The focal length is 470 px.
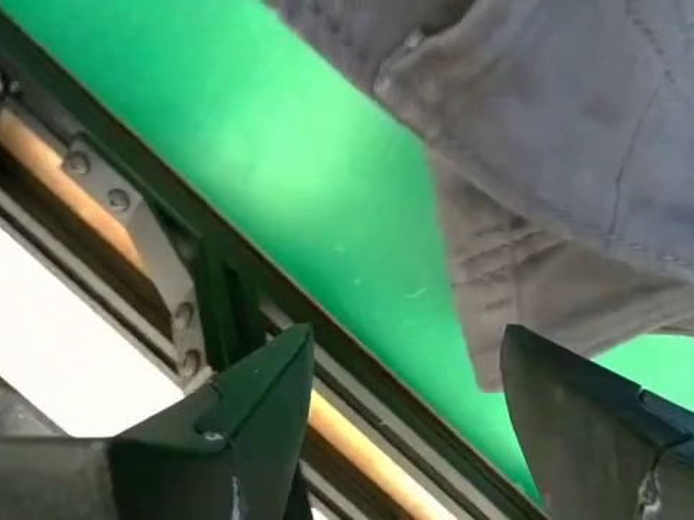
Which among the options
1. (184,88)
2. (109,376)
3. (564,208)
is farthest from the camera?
(109,376)

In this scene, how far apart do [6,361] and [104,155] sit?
5.66 inches

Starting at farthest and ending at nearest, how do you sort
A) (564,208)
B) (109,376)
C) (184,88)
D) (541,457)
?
(109,376) > (184,88) > (564,208) > (541,457)

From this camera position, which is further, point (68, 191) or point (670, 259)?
point (68, 191)

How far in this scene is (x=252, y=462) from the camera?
0.066 metres

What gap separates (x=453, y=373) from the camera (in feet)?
0.616

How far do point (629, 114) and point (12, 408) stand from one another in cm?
32.1

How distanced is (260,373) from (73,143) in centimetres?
14.2

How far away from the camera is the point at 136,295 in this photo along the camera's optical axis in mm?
197

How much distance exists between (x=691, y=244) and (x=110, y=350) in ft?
0.761

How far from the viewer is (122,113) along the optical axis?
183 mm

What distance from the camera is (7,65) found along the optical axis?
6.95 inches

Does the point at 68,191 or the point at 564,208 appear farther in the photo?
the point at 68,191

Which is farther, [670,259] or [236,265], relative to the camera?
[236,265]

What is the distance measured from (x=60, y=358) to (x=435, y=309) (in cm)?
18.4

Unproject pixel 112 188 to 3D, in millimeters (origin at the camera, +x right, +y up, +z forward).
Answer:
(-86, 26, 172)

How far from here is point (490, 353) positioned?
173 millimetres

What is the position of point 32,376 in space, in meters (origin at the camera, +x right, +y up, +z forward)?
(-0.162, -0.060, 0.239)

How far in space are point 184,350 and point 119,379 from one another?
0.279 ft

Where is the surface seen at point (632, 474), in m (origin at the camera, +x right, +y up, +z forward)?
(0.037, -0.028, 0.060)

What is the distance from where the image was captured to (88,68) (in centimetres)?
18.0

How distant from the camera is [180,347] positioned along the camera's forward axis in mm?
159

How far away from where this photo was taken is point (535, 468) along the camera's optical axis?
86 mm
